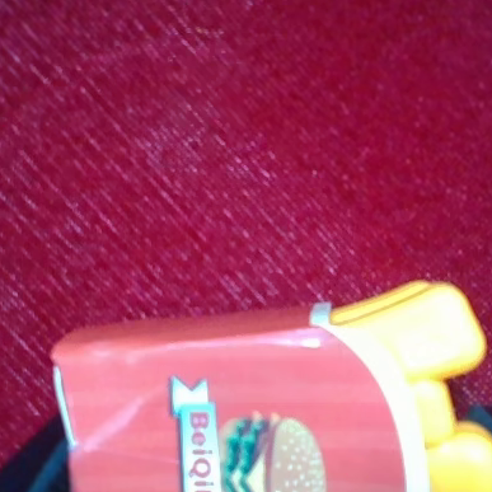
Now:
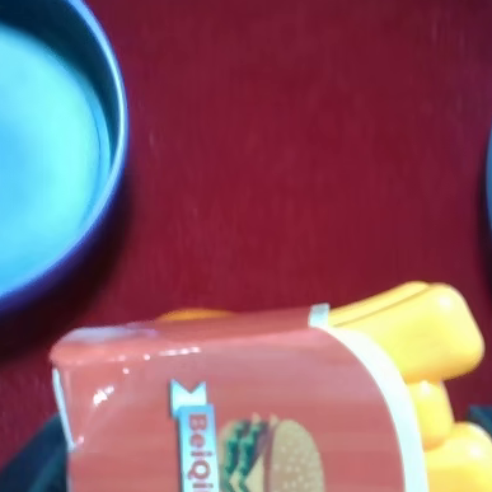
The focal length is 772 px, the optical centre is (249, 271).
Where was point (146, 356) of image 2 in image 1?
moved
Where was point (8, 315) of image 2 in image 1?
out of view
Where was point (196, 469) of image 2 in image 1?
moved
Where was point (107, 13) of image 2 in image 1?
out of view
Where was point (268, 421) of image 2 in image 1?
moved
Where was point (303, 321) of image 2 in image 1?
moved
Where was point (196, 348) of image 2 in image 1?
moved
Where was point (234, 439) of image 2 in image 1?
moved
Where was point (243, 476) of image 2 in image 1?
moved
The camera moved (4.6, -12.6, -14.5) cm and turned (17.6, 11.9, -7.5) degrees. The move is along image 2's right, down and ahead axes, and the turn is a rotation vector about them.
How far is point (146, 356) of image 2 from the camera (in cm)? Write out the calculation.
Match in image 1: it moved, so can't triangulate
Depth ≈ 9.5 cm
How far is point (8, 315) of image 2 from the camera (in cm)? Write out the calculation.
Match in image 1: out of view, so can't triangulate
Depth ≈ 30.0 cm
